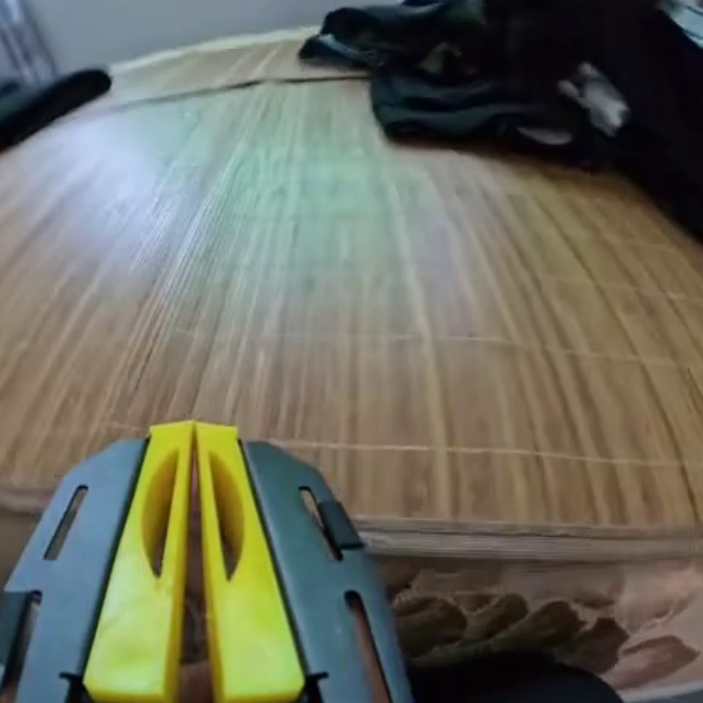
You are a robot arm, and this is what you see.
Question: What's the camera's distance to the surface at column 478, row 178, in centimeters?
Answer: 42.9

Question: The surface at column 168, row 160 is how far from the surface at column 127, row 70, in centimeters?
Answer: 115.5

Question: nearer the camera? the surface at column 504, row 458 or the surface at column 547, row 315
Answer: surface at column 504, row 458

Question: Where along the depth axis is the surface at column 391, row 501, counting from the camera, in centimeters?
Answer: 18.0

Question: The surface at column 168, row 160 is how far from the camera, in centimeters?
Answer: 48.4

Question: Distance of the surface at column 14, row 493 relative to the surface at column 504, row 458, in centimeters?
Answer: 25.5

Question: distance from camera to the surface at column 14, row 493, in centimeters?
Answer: 16.8

